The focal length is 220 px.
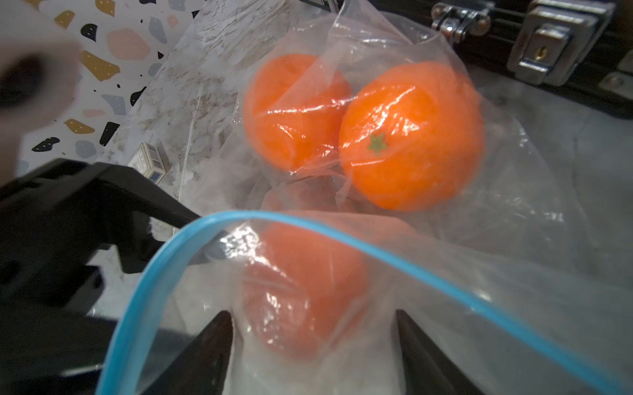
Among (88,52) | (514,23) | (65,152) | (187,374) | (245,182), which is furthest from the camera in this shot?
(65,152)

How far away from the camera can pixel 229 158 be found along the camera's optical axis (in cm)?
24.3

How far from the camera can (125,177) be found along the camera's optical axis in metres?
0.116

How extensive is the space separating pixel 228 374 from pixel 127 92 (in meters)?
0.549

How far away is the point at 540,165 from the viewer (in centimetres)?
12.3

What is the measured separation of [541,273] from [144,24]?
2.051 ft

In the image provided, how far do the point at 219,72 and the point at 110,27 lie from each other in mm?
276

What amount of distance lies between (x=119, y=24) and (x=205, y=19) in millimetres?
175

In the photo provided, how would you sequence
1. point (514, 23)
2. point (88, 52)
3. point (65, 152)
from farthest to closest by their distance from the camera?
1. point (65, 152)
2. point (88, 52)
3. point (514, 23)

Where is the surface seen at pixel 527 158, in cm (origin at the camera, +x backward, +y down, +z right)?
(-12.7, -2.0, 12.4)

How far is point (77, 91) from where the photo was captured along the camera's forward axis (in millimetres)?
412

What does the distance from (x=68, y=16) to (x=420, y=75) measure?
1.815 ft

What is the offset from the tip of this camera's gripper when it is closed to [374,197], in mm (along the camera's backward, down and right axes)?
(-30, -50, 34)

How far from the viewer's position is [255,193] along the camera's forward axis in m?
0.213

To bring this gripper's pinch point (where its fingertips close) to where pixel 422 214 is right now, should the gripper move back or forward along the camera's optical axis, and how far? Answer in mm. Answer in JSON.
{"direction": "forward", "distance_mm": 48}

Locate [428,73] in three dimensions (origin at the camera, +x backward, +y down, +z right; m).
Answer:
(-0.113, -0.058, 0.059)

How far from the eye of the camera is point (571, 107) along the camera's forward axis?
0.124m

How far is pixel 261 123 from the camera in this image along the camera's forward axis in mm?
151

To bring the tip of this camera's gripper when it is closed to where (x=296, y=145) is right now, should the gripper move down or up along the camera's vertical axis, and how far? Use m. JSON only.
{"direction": "up", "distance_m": 0.081}

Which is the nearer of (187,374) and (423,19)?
(187,374)

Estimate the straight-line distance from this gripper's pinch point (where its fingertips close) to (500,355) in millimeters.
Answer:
96

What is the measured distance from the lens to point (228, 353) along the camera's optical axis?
0.092 metres

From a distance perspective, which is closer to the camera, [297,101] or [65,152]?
[297,101]

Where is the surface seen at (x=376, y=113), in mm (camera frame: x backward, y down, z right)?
(-115, -40, 34)

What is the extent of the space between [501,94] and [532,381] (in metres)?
0.147

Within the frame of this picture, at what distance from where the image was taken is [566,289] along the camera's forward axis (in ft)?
0.351

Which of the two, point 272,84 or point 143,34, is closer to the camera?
point 272,84
